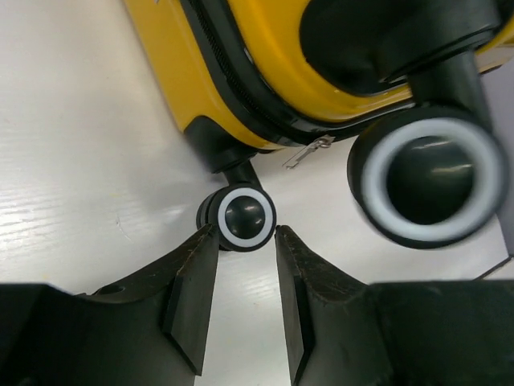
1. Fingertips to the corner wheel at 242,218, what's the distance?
The corner wheel at 242,218 is located 0.083 metres from the end effector's fingertips.
